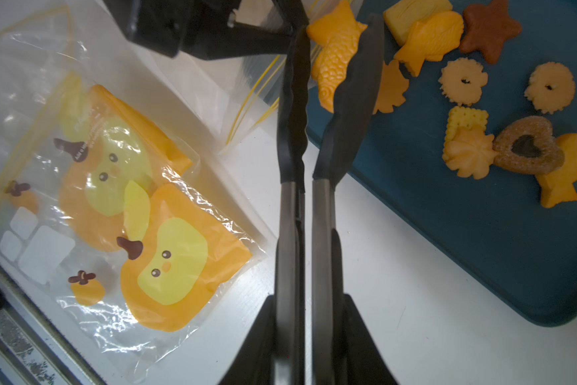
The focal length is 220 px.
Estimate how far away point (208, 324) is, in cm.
22.0
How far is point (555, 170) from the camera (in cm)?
20.0
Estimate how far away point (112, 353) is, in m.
0.221
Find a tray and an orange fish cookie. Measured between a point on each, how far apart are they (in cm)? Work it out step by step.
Tray: at (542, 255), depth ~ 21.3 cm
Orange fish cookie: at (433, 35), depth ~ 20.4 cm
Offset across the image ~ 22.0 cm
Depth offset = 21.3 - 20.4 = 0.9 cm
Straight-line distance = sqrt(offset across the image**2 + depth offset**2) = sqrt(22.0**2 + 0.9**2) = 22.0 cm
